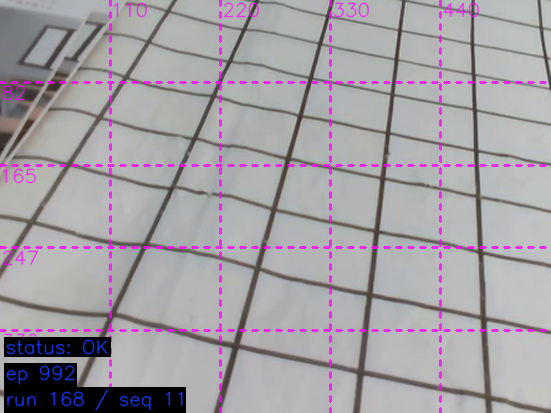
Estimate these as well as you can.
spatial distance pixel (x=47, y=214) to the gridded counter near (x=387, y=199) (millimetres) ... 155
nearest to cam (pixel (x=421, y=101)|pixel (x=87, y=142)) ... pixel (x=87, y=142)
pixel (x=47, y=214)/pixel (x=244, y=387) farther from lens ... pixel (x=47, y=214)
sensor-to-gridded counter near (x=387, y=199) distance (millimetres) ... 363
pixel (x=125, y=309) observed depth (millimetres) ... 297
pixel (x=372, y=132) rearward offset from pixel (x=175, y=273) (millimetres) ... 90
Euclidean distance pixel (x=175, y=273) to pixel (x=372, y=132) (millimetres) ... 146
